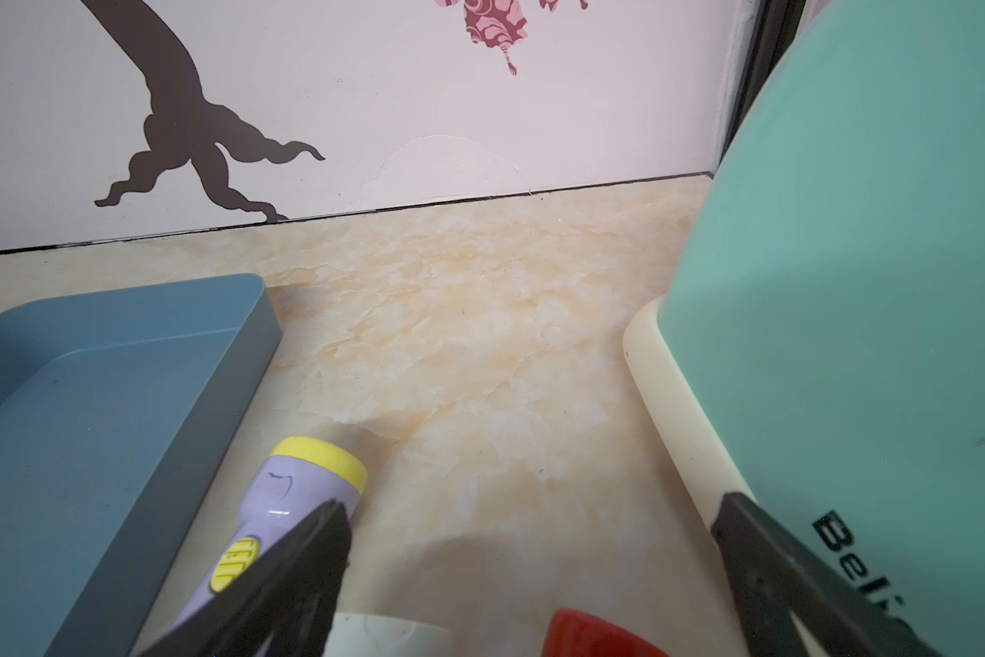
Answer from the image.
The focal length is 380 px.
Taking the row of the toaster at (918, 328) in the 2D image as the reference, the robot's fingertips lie below it.
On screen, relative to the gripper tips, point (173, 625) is lower.
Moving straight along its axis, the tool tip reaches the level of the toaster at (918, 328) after 1.5 cm.
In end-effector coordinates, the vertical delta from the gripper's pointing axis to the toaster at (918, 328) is 4.4 cm up.
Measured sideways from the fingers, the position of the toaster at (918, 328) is 8.7 cm to the right.
